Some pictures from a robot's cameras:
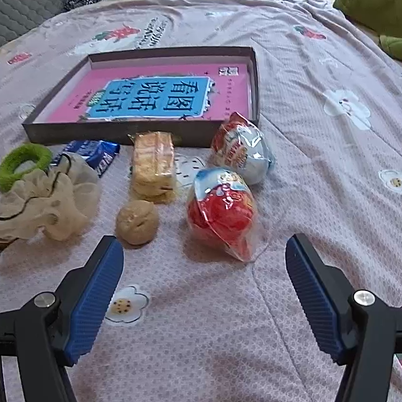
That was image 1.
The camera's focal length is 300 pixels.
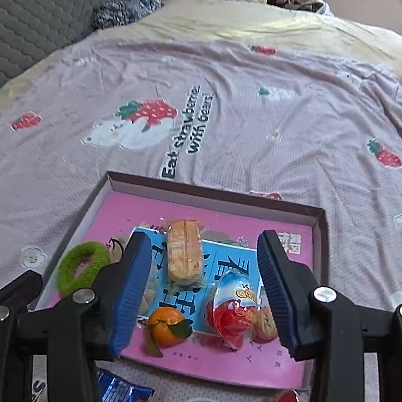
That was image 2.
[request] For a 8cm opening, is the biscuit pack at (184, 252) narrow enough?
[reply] yes
